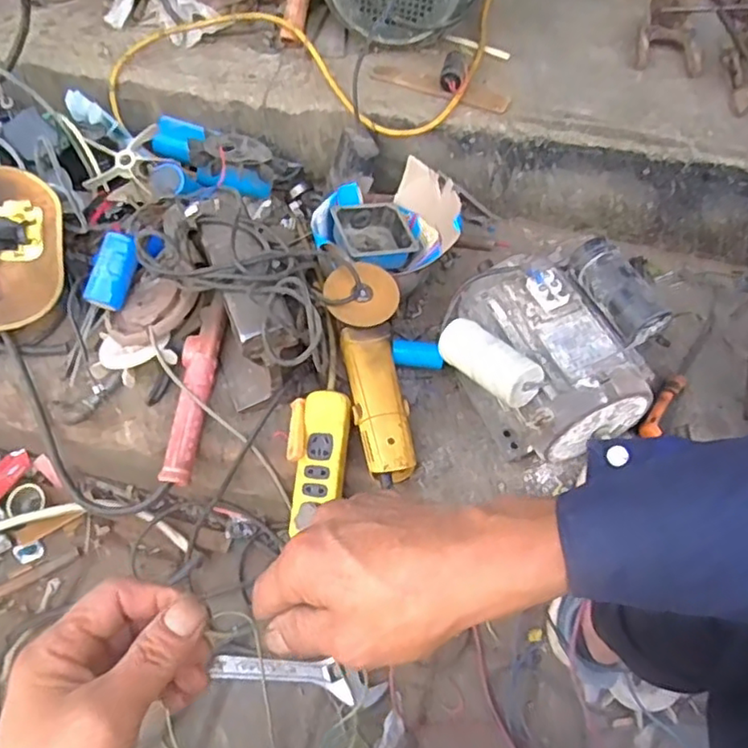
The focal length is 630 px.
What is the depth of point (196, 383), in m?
0.82
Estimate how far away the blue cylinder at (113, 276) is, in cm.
85.6
